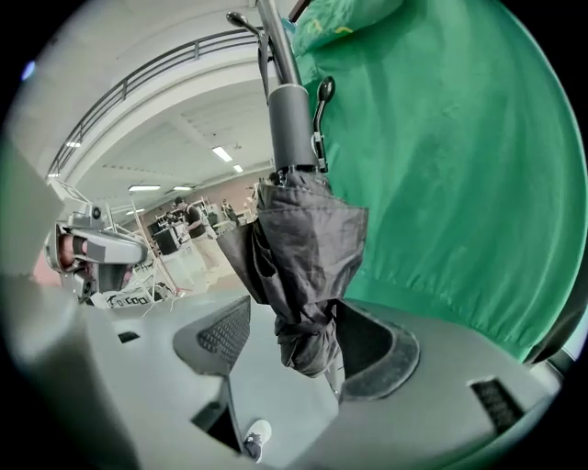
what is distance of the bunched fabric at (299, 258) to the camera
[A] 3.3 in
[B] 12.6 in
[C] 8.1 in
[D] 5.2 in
A
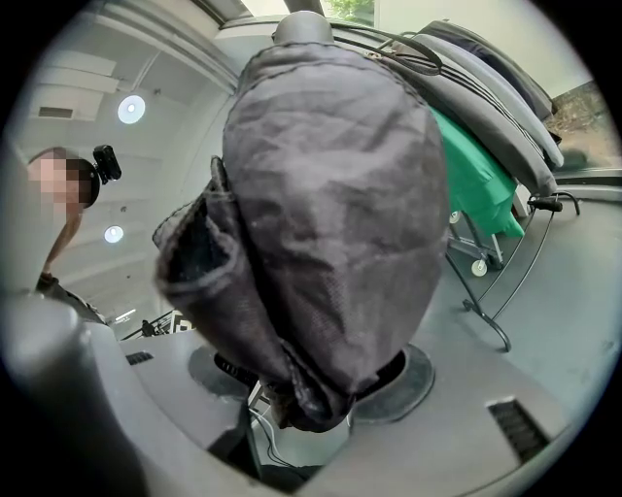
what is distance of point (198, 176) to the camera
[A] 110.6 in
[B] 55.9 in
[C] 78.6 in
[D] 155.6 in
A
